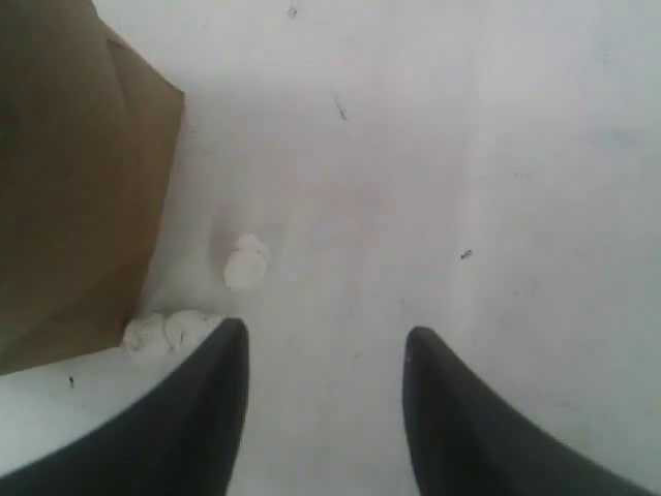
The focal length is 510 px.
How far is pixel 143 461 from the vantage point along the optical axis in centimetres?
6.5

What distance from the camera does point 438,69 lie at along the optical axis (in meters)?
0.28

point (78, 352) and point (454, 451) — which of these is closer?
point (454, 451)

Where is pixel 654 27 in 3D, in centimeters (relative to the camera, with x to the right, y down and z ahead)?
(17.9, -12.2, 27.9)

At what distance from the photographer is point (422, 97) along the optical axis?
0.28 metres

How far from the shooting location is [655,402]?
240 mm

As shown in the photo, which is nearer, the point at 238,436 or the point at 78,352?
the point at 238,436

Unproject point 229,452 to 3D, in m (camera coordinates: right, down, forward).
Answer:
(-0.020, 0.041, 0.105)

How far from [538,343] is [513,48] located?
16.0cm

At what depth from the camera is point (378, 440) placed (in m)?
0.24

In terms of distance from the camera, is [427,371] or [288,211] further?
[288,211]

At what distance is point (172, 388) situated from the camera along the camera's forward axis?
86 millimetres

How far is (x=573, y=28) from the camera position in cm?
28.1

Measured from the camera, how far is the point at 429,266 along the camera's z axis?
257 mm

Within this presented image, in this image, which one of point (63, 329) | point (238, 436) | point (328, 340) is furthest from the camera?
point (328, 340)

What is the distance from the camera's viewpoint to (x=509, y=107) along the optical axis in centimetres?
27.3

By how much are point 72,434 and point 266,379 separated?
0.10 m

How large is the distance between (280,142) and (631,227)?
0.603 ft

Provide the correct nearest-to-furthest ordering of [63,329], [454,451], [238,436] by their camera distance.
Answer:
1. [454,451]
2. [238,436]
3. [63,329]

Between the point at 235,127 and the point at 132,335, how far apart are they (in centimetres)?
12.0

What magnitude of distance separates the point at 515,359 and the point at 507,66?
0.511 feet

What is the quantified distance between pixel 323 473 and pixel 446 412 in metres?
0.17

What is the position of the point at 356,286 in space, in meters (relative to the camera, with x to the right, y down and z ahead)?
(0.013, 0.019, 0.257)
